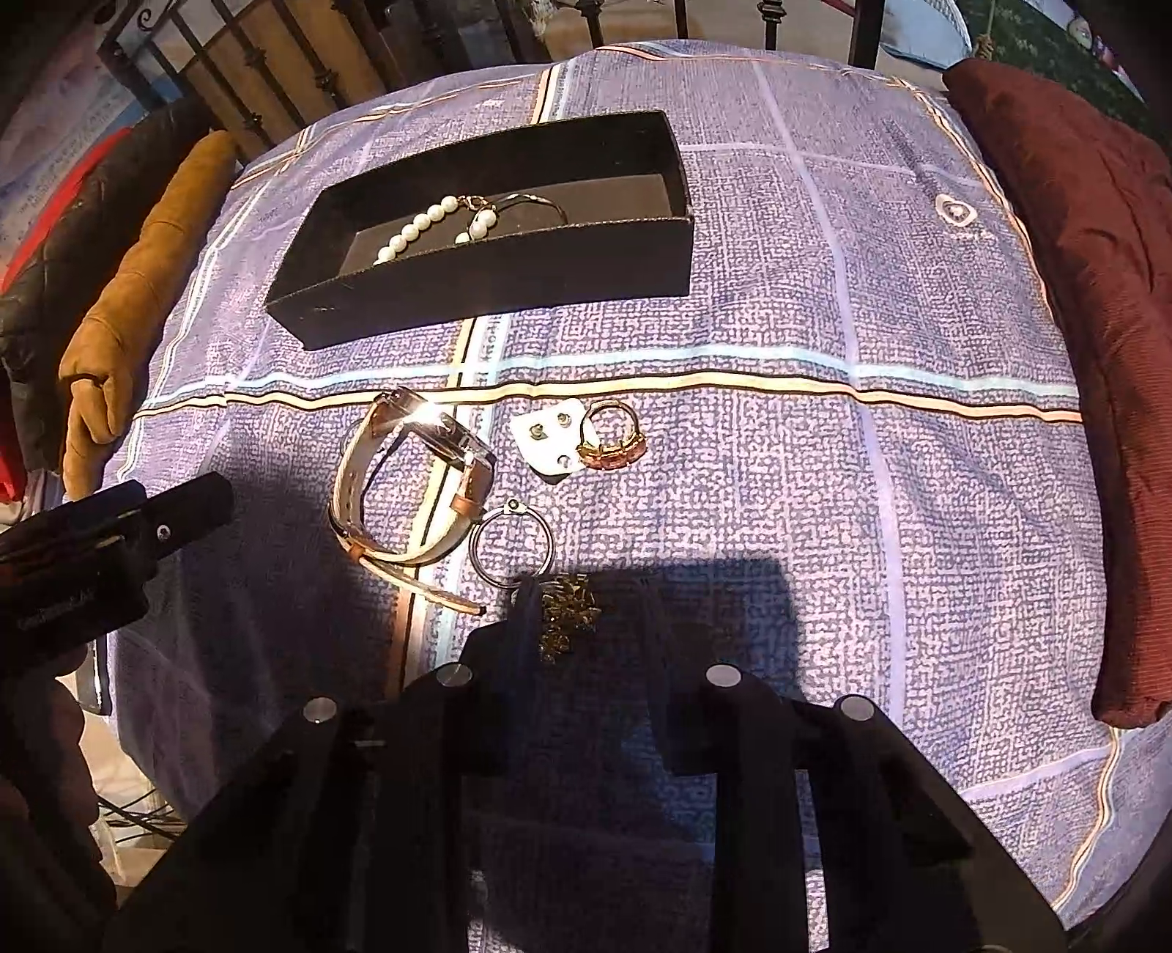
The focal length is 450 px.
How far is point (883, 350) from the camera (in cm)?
14.8
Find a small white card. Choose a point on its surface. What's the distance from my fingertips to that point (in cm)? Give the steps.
Where the fingertips would meet: at (587, 597), depth ≈ 12.9 cm
Small white card: at (547, 435), depth ≈ 15.8 cm
Forward = object depth - fingertip depth = 15.8 - 12.9 = 2.9 cm
Right of the fingertips ≈ -1.4 cm
Down from the fingertips ≈ -5.0 cm
Total distance = √(forward² + right² + down²) = √(2.9² + (-1.4)² + (-5.0)²) = 5.9 cm
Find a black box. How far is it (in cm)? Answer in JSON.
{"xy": [612, 170], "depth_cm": 20.2}
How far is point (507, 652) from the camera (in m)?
0.089
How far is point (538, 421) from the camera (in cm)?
16.0
